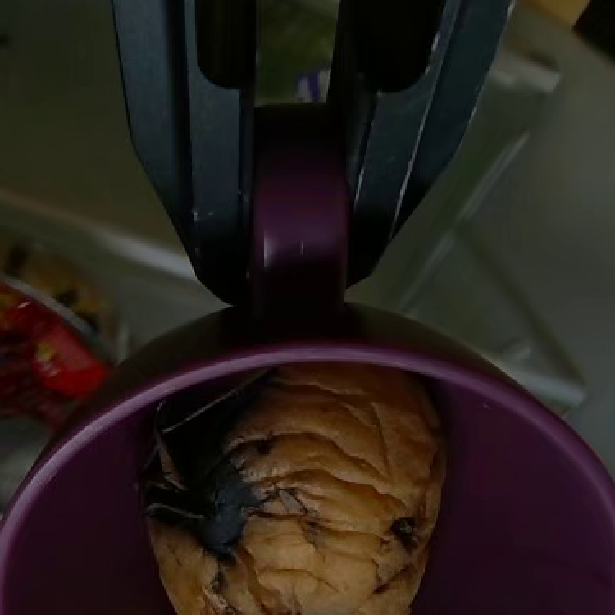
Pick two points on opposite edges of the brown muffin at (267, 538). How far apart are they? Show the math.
True span ~ 5.2 cm
Opposite edges: (159, 570), (441, 488)
Span in pixels = sqrt((441 - 159)**2 + (570 - 488)**2) = 294 px
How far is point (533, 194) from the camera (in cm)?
46.2
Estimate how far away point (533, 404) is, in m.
0.082
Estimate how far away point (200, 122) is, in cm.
6.8
